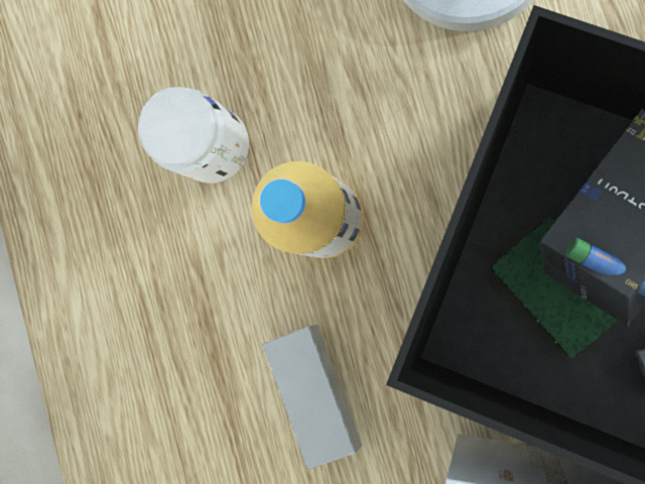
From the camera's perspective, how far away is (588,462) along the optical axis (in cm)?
62.6

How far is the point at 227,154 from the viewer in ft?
2.747

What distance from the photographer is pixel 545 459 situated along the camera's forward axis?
787 millimetres

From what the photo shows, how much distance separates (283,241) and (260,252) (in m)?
0.151

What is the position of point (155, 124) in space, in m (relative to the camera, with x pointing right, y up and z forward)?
(-0.131, 0.093, 0.799)

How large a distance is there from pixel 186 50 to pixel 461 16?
9.78 inches

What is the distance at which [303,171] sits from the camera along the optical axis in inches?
29.19

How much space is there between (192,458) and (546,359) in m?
0.319

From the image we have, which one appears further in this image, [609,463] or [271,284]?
[271,284]

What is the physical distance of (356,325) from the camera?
0.875 metres

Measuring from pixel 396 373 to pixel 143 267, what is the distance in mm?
340

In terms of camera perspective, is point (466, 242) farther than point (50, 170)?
No

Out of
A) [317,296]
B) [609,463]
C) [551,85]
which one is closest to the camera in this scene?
[609,463]

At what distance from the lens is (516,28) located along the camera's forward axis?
864 millimetres

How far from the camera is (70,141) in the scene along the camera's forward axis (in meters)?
0.927

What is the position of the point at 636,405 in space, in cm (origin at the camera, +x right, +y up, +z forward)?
(25.7, -13.4, 83.0)

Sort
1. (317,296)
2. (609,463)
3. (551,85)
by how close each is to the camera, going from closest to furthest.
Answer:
(609,463) < (551,85) < (317,296)

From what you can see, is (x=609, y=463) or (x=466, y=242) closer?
(x=609, y=463)

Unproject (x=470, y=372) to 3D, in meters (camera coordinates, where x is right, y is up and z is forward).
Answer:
(0.124, -0.110, 0.854)

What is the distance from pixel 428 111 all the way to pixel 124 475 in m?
0.419

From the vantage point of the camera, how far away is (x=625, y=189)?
699 millimetres

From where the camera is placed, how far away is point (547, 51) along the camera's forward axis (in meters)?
0.726

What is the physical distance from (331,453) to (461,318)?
0.157 metres
